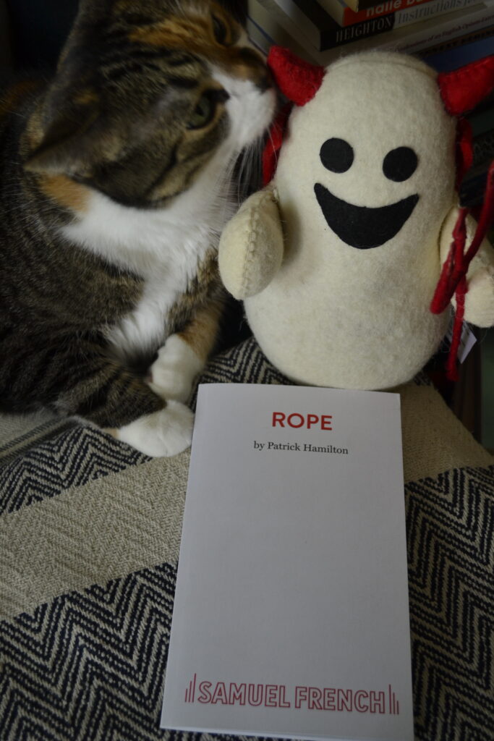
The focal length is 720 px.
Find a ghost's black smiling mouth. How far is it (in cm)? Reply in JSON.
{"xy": [364, 218], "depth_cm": 43.5}
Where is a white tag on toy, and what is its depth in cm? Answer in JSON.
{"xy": [463, 341], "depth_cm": 54.5}
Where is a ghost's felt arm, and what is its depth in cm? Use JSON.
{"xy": [251, 245], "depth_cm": 45.3}
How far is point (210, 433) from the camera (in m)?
0.52
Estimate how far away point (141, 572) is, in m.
0.47
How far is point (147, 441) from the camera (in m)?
0.51
